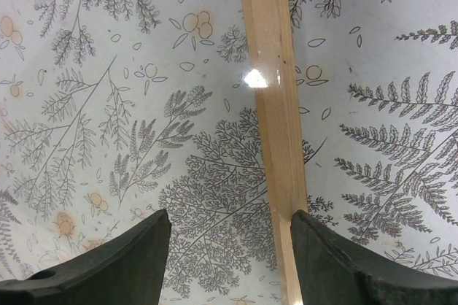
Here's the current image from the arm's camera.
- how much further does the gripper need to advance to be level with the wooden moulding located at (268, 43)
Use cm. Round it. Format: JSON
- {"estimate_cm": 7}
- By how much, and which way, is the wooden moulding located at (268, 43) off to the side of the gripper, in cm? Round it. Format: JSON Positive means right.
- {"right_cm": 2}
